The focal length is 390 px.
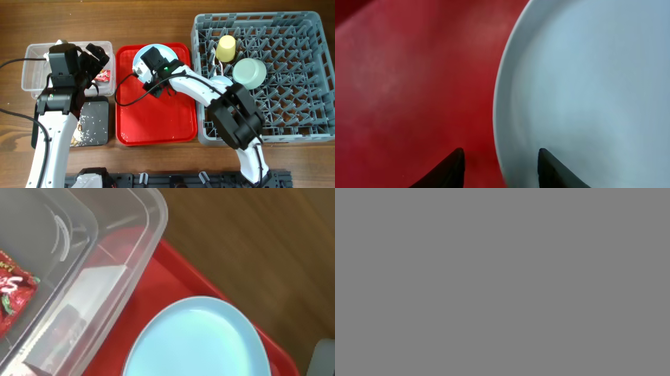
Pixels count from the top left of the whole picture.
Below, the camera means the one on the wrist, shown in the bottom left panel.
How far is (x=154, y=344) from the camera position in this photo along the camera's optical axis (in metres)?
0.358

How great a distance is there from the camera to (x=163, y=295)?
0.374 m

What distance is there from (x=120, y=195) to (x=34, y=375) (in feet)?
0.436

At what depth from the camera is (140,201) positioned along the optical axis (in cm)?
26.2

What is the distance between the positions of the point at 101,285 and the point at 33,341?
74 mm

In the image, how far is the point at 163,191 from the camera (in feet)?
1.294

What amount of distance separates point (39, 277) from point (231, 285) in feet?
0.719

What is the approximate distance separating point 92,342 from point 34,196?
151mm

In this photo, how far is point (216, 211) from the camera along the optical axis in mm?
437

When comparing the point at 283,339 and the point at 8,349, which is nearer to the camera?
the point at 8,349

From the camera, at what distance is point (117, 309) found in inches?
9.11

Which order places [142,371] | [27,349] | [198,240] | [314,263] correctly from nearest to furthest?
1. [27,349]
2. [142,371]
3. [198,240]
4. [314,263]

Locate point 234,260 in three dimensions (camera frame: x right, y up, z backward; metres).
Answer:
(0.077, 0.025, -0.446)

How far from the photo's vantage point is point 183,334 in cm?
38.0

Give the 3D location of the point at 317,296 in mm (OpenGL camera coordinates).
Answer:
(201, -18, -531)

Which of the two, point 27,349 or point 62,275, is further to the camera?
point 62,275

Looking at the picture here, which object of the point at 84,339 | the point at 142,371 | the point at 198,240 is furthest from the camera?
the point at 198,240

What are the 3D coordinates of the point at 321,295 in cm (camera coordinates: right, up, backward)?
(20.7, -1.7, -53.5)

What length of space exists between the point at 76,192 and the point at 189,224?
14.0 cm

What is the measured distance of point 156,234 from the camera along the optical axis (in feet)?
0.828

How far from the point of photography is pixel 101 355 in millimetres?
329

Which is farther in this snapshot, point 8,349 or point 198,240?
point 198,240

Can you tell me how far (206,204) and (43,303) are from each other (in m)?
0.217
